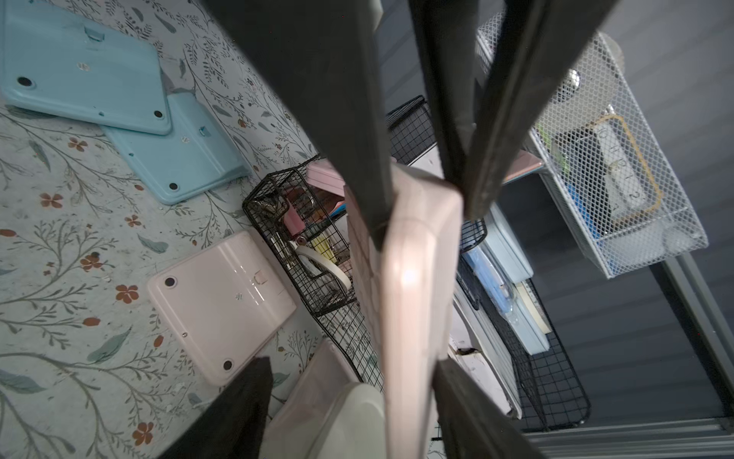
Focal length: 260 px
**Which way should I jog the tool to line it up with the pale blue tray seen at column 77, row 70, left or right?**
Left.

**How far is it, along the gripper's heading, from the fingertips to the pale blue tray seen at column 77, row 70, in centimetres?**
About 21.8 cm.

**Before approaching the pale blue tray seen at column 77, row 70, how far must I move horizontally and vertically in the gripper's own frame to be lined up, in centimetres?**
27.1 cm to the left, then 10.1 cm up.

